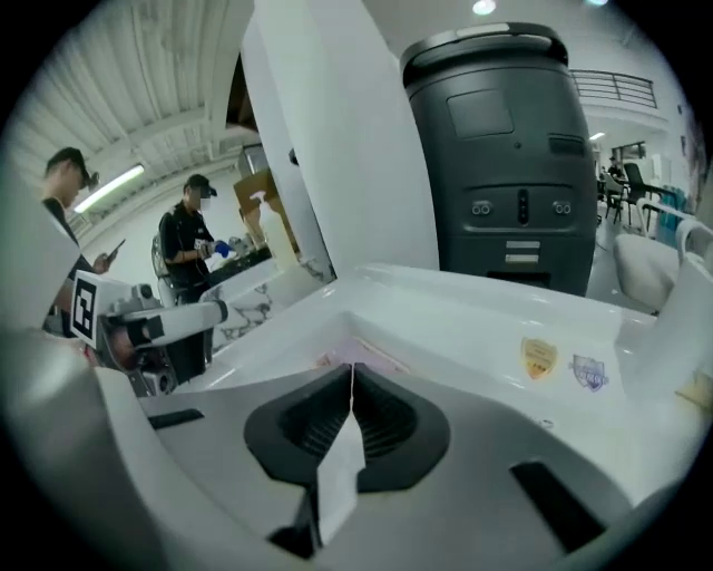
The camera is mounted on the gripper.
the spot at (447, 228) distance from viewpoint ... 470 millimetres
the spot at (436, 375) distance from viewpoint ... 165 millimetres
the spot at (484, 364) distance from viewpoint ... 129 millimetres
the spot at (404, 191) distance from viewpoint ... 327 millimetres
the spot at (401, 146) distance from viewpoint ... 295 millimetres
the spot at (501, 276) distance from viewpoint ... 432 millimetres
